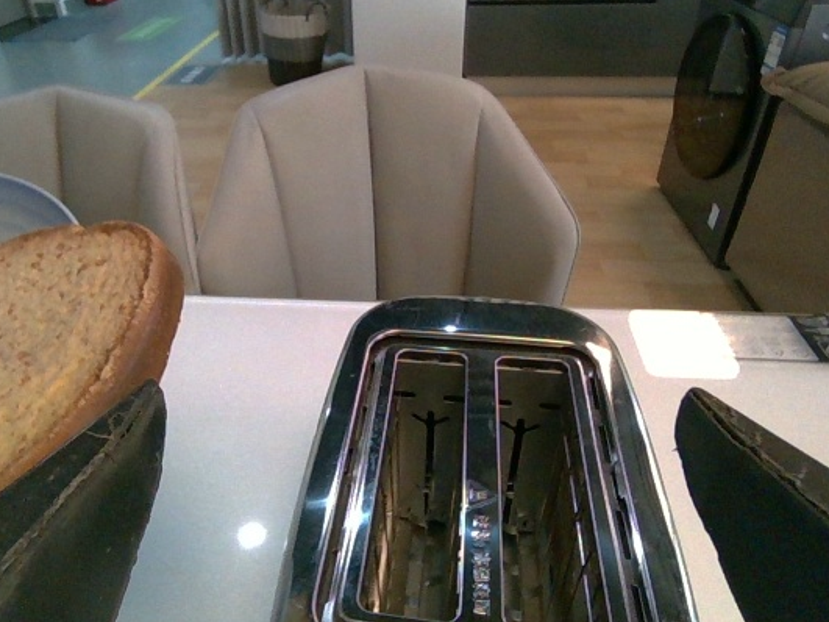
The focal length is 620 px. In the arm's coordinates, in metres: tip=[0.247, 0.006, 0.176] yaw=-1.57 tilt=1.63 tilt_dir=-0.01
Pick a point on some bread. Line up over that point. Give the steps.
Bread: at (2, 353)
Spot straight below the gripper: below the image
Error right in the image: about -0.122 m
Error up in the image: about 0.079 m
Image right, in the arm's axes = (cos(yaw), sin(yaw)) = (cos(-1.57), sin(-1.57)) = (0.001, -1.000)
Image up, in the arm's axes = (-sin(yaw), cos(yaw)) = (1.000, 0.001)
Move = error right * image right + error up * image up = -0.122 * (0.001, -1.000) + 0.079 * (1.000, 0.001) = (0.079, 0.122) m
Goal = tip + move = (0.247, 0.006) + (0.079, 0.122) = (0.326, 0.128) m
Distance to move = sqrt(0.079^2 + 0.122^2) = 0.145 m
Lined up before moving (within 0.02 m)? 0.145 >= 0.02, so no
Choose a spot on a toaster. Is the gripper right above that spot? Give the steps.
Toaster: at (478, 479)
Spot straight below the gripper: below the image
Error right in the image: about 0.035 m
Error up in the image: about 0.116 m
Image right, in the arm's axes = (cos(yaw), sin(yaw)) = (cos(-1.57), sin(-1.57)) = (0.001, -1.000)
Image up, in the arm's axes = (-sin(yaw), cos(yaw)) = (1.000, 0.001)
Move = error right * image right + error up * image up = 0.035 * (0.001, -1.000) + 0.116 * (1.000, 0.001) = (0.116, -0.035) m
Goal = tip + move = (0.247, 0.006) + (0.116, -0.035) = (0.363, -0.029) m
Distance to move = sqrt(0.116^2 + (-0.035)^2) = 0.121 m
Lined up (within 0.02 m)? 0.121 >= 0.02, so no
